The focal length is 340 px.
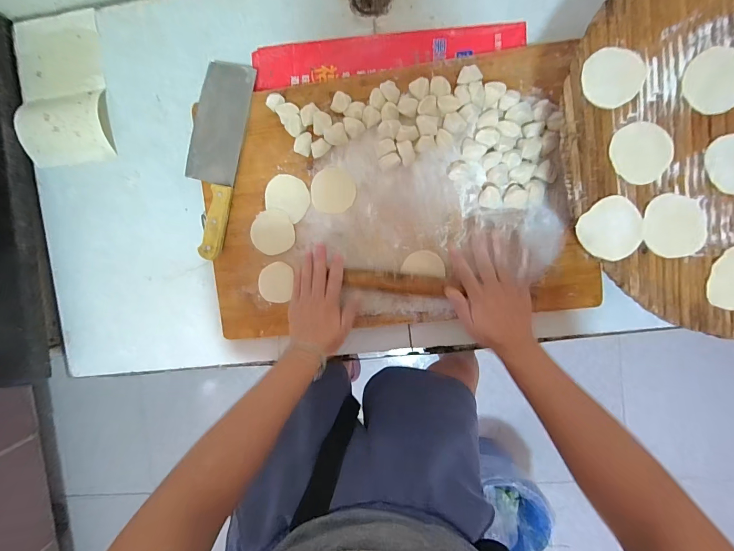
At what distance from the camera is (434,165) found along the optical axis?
48.2 cm

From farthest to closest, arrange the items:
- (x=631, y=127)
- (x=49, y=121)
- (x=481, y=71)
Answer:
(x=49, y=121)
(x=481, y=71)
(x=631, y=127)

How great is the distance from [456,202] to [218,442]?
0.421m

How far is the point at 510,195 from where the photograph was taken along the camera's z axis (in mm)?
473

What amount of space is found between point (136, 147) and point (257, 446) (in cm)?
49.9

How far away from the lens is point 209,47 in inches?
20.14

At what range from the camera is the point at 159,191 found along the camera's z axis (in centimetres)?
54.2

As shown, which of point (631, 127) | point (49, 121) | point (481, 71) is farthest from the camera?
point (49, 121)

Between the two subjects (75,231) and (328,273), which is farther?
(75,231)

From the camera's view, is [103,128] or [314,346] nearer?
[314,346]

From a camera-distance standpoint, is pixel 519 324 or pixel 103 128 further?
pixel 103 128

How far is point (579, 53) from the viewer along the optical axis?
373 millimetres

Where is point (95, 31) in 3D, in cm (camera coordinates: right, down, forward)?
(-42.9, -38.6, 51.3)

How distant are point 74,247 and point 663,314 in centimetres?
85.4

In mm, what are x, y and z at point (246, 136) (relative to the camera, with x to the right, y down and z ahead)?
(-180, -209, 496)

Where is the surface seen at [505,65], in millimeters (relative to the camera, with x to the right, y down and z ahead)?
(191, -290, 465)

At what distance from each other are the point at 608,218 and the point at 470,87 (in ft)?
0.795

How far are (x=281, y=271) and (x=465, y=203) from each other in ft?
0.959

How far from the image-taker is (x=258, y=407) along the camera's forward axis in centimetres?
37.9

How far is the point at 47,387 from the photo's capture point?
1.367 meters

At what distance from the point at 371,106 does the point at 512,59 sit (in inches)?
8.03

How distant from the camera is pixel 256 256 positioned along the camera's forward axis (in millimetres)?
516

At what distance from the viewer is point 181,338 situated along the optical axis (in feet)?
1.880
